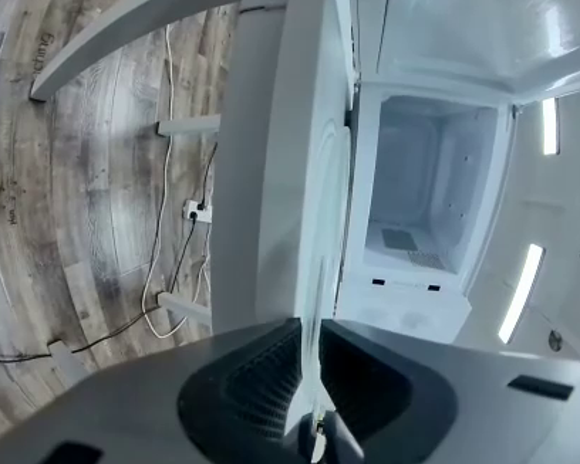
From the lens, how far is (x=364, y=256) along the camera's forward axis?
37.9cm

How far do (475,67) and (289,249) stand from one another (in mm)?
267

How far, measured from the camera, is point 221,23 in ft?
2.599

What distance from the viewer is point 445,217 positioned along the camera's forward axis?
0.412 m

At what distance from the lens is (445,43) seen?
0.120 m

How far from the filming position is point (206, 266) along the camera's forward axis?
1.138 m

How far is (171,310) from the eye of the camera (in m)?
0.843

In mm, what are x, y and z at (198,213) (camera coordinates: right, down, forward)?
(-446, -85, 1010)

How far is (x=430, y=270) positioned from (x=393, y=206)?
0.244 meters

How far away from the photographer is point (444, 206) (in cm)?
42.4

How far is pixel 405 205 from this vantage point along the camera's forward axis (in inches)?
20.28

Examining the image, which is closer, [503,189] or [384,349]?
[384,349]

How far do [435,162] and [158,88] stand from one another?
97.4 centimetres

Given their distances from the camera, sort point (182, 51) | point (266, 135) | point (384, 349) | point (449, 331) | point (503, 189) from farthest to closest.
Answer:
point (182, 51), point (449, 331), point (503, 189), point (266, 135), point (384, 349)

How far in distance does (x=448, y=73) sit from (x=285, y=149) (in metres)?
0.235

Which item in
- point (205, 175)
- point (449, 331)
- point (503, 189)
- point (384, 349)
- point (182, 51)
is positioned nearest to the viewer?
point (384, 349)

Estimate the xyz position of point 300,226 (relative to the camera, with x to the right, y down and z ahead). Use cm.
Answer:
(0.6, -0.3, 11.6)

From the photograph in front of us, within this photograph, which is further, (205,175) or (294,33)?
(205,175)

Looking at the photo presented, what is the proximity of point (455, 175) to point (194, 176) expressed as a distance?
1.006m

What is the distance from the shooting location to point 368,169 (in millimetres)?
291

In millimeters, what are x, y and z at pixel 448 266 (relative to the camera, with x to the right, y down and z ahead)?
(284, 67, 327)

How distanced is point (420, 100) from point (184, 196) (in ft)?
3.123

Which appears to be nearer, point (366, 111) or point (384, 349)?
point (384, 349)
